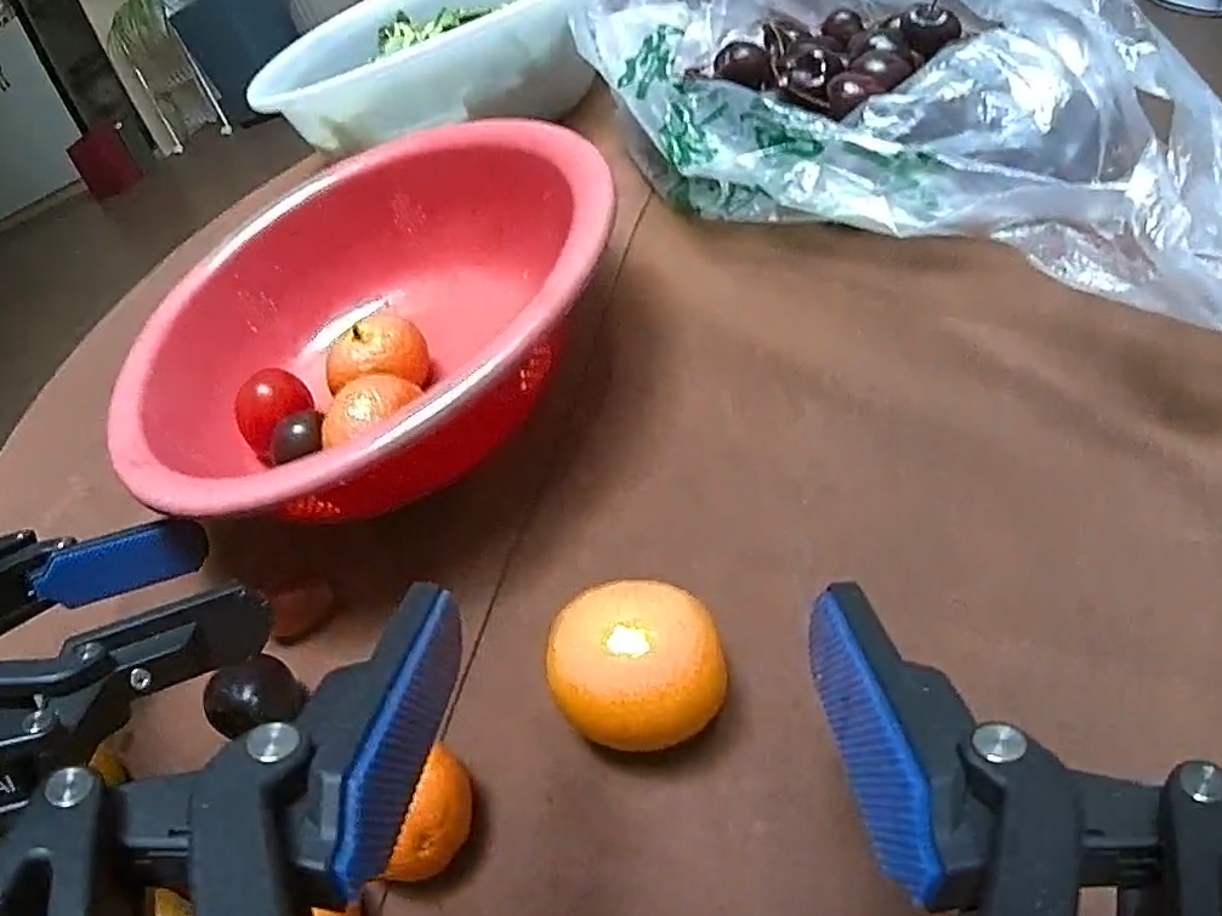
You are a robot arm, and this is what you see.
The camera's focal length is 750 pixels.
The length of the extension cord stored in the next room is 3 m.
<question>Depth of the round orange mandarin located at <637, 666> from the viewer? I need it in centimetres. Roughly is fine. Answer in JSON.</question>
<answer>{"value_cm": 14}</answer>
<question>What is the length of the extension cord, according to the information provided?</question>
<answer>It is 3 m.</answer>
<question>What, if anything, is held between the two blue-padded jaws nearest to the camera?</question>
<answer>The jaws are open and are not gripping anything between them.</answer>
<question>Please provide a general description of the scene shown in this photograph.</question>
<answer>A brown surface holds several orange citrus fruits, a red bowl with some fruit inside, a pale bowl containing something leafy and green, and a clear plastic bag with dark cherry-like fruit. Black gripper parts with blue pads are visible in the lower part of the view. A floor and some furnishings can be seen in the background at the upper left.</answer>
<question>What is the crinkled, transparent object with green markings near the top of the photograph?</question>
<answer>It is a clear plastic bag.</answer>
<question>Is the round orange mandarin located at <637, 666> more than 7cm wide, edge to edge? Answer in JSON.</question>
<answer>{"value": false}</answer>
